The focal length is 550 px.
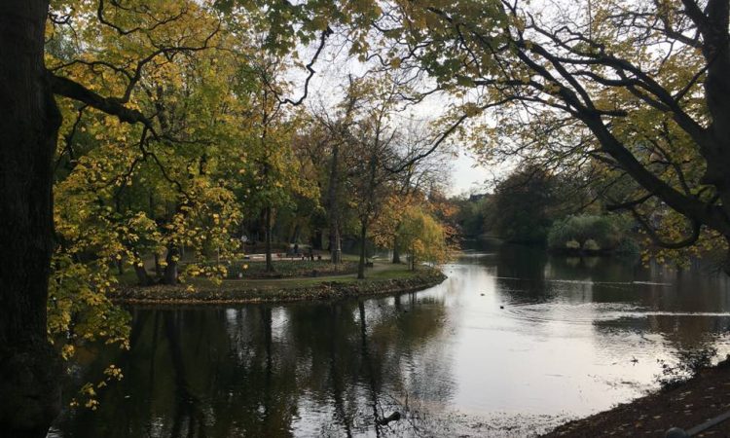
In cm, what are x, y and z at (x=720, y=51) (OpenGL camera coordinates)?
(483, 228, -746)

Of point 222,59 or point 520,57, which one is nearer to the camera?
point 520,57

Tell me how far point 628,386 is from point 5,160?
46.5 feet

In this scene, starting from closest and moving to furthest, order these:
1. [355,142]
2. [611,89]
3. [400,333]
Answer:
[611,89] → [400,333] → [355,142]

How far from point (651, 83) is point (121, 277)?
2768 centimetres

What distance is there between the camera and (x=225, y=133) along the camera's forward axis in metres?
19.7

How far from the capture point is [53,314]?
7.25 meters

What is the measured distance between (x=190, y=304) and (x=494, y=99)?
19812mm

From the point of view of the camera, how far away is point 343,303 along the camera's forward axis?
26.9m

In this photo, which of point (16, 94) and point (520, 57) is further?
point (520, 57)

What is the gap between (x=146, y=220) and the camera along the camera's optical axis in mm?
9297

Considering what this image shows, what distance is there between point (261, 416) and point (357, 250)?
46910 millimetres

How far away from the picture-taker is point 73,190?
873 centimetres

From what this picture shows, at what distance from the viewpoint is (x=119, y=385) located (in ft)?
44.3

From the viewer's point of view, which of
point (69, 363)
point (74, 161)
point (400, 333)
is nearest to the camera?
point (74, 161)

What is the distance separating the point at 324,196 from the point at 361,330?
981 inches

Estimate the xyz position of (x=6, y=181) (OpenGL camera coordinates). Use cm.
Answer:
(-205, 21, -314)

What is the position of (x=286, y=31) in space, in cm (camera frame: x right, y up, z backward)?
(-82, 196, -577)

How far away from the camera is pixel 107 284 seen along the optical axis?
8578mm

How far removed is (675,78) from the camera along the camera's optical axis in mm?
11047

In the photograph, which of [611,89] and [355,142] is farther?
[355,142]

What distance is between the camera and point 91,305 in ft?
27.2

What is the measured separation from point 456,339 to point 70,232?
45.3ft
